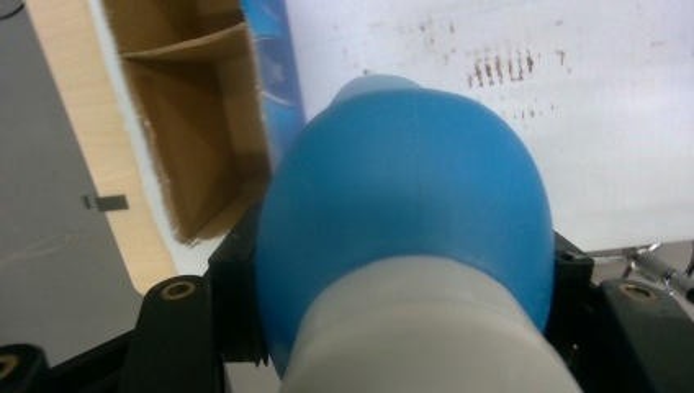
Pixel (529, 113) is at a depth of 40.6 centimetres.
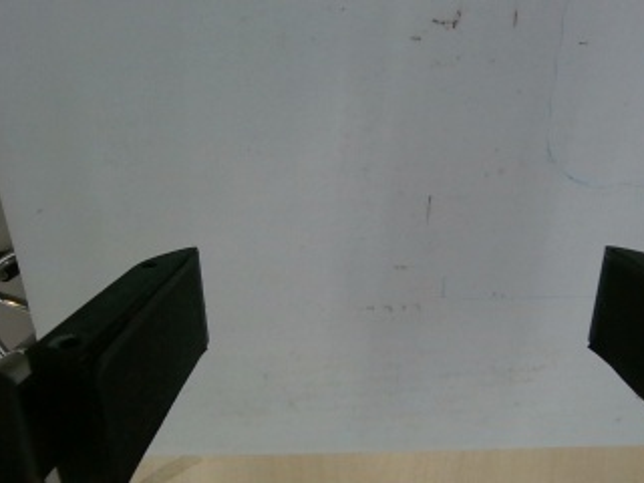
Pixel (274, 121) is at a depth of 23.3 centimetres.
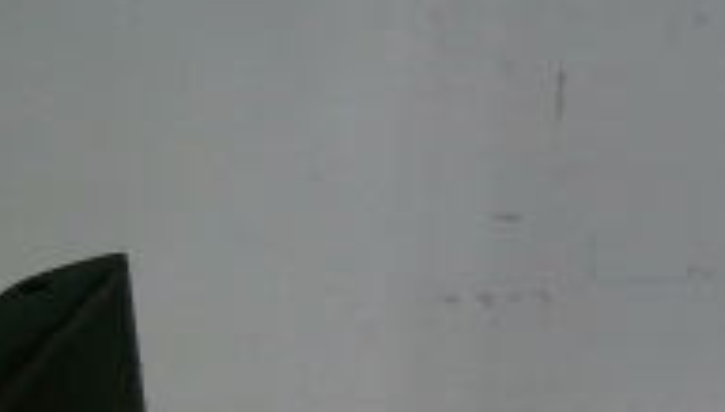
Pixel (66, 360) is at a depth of 8.0 centimetres.
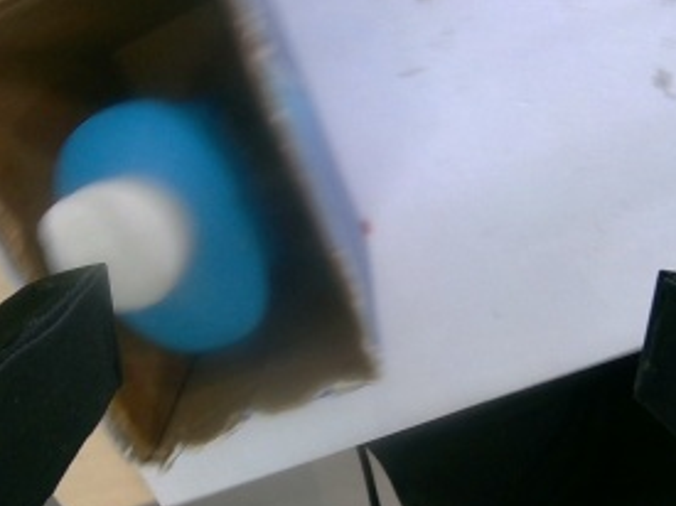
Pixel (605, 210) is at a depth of 32.7 centimetres.
